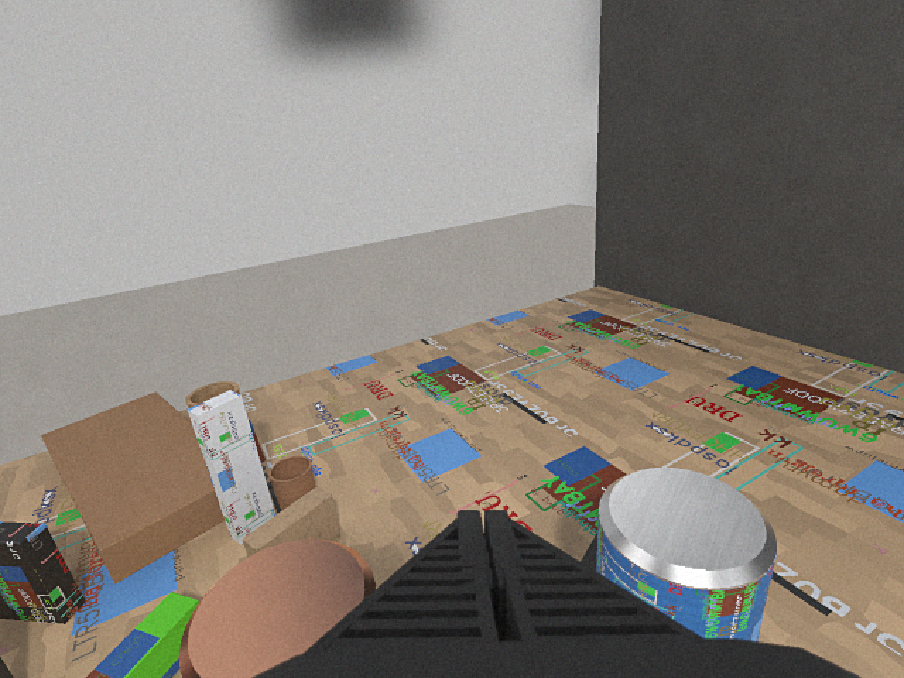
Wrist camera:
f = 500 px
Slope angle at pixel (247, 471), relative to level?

90 deg

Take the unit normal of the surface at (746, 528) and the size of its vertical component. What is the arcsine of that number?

90 deg

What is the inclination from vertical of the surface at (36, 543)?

1 deg

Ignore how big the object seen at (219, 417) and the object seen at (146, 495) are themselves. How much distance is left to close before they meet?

1.9 cm

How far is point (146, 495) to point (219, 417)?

11.5 cm

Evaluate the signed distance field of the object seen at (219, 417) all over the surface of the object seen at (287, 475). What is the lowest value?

0.7 cm

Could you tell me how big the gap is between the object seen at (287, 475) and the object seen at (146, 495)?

1.9 cm

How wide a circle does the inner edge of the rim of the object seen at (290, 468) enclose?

3.0 cm

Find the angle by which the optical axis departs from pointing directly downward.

67 deg

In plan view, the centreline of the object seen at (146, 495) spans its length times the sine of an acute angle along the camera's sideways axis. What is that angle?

44 deg

